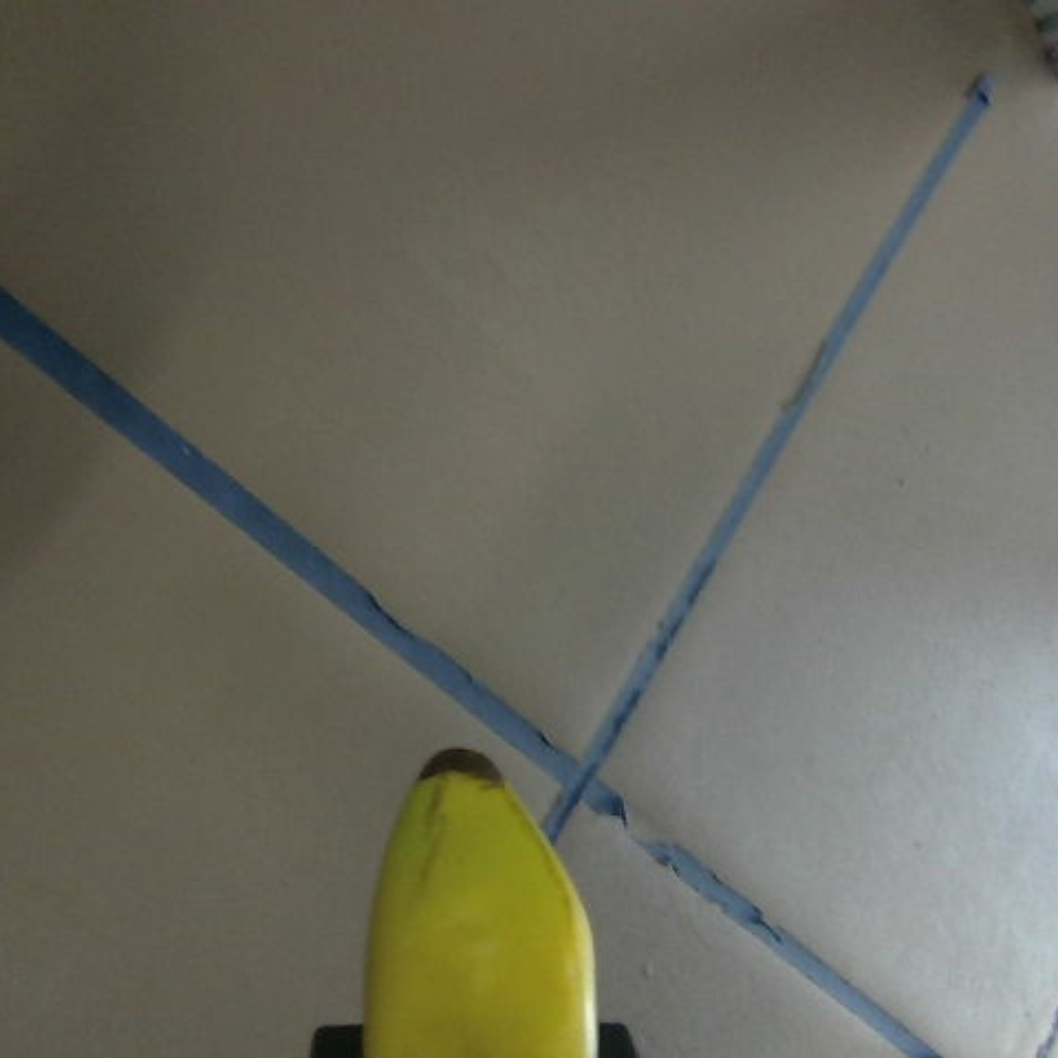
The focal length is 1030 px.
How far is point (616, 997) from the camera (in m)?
0.394
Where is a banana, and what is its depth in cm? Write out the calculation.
Position in the image: (479, 968)
Edge pixels: (373, 903), (580, 903)
Size in pixels = 580 - 373 = 207 px
Actual size ~ 3.0 cm
Distance from the camera = focal length * actual size / size in pixels = 1030 * 3.0 / 207 = 14.9 cm
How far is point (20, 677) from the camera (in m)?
0.270
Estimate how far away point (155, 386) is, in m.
0.277
